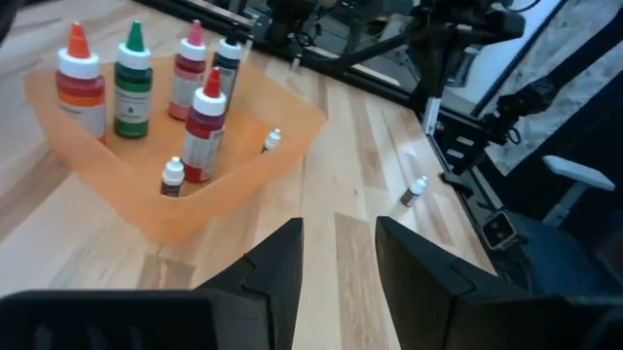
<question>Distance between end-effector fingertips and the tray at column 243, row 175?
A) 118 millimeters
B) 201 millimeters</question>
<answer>B</answer>
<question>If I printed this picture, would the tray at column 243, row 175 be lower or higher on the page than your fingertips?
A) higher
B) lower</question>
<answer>A</answer>
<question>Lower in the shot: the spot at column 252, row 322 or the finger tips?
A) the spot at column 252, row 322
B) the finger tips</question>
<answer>A</answer>
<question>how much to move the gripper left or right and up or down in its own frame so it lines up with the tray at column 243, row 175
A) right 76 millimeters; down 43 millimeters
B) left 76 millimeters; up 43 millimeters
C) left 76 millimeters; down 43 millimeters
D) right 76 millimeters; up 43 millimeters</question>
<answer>C</answer>
